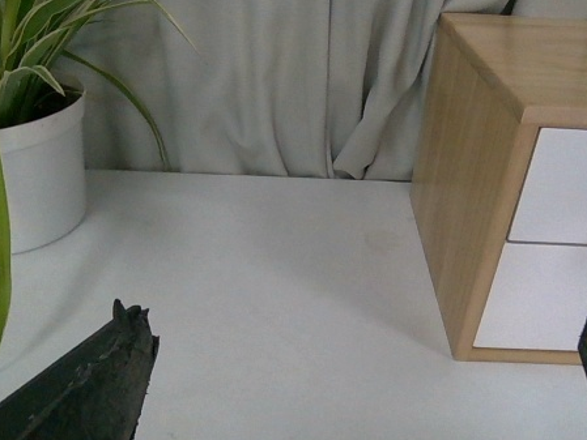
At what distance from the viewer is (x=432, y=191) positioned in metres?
0.506

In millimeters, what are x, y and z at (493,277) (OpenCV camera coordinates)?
(137, 39, 351)

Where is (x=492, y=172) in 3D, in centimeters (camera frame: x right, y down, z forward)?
(12.9, -3.0, 33.2)

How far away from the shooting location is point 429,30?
1.672ft

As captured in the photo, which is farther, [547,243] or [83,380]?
[547,243]

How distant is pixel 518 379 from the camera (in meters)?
0.385

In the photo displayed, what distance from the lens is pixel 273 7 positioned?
0.533m

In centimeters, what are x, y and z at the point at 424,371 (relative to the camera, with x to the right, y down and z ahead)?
(10.0, 11.6, 39.2)

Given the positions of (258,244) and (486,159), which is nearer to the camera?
(486,159)

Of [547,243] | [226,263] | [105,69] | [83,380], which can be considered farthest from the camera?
[105,69]

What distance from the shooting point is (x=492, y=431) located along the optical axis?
0.348 meters

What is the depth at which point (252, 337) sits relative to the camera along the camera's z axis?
0.422 meters

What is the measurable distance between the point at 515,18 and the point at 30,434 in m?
0.542

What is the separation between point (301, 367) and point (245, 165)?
1.048 feet

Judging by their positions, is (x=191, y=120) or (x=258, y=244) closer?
(x=258, y=244)

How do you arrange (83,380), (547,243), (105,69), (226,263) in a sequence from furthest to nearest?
1. (105,69)
2. (226,263)
3. (547,243)
4. (83,380)

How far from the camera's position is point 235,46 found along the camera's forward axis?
1.836 ft

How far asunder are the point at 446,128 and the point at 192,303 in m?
0.271

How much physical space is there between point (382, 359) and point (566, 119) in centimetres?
21.9

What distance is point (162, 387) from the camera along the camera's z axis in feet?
1.233

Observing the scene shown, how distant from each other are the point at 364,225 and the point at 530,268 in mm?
239

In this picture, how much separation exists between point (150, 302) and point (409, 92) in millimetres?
342

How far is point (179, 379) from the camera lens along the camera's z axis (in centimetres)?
38.2
